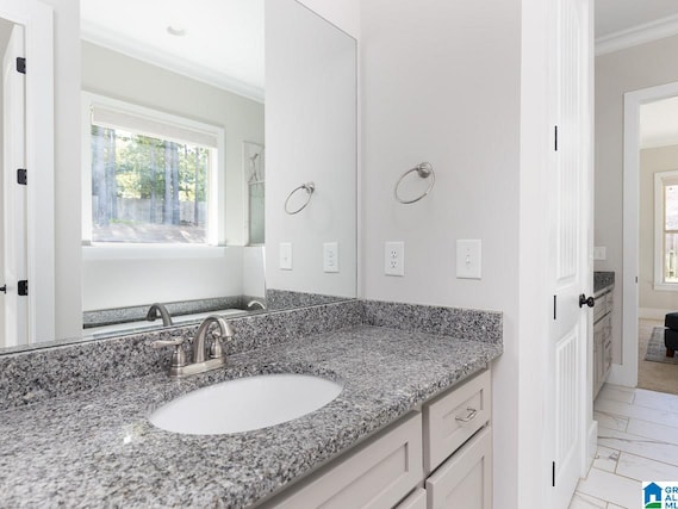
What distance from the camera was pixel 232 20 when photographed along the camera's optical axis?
1209mm

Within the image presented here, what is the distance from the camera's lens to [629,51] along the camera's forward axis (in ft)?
10.3

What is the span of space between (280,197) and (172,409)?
31.9 inches

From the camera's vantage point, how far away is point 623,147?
321cm

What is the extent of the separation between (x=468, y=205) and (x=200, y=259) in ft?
2.85

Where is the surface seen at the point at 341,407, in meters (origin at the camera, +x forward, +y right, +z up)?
(0.76, 0.00, -0.29)

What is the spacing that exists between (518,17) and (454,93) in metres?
0.27

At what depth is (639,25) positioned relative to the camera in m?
2.97

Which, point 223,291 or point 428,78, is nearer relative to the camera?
point 223,291

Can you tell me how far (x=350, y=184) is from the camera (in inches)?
63.2

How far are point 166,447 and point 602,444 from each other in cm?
250

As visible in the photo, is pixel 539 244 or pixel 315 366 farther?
pixel 539 244

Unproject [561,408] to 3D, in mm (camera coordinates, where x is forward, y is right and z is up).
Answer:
(1543, 858, -593)

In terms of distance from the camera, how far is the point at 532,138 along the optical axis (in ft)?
4.00

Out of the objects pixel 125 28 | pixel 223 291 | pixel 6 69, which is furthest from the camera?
pixel 223 291

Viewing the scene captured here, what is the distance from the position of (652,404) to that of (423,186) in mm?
2635

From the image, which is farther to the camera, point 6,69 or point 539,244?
point 539,244

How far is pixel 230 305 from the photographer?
1.19 metres

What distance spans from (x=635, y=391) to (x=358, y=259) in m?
2.81

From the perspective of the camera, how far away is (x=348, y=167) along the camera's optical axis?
1605 millimetres

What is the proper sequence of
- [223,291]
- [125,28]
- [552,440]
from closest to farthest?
[125,28]
[223,291]
[552,440]

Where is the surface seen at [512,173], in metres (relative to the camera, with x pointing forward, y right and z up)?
(1.24, 0.54, 0.25)

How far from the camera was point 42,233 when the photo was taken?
82 cm
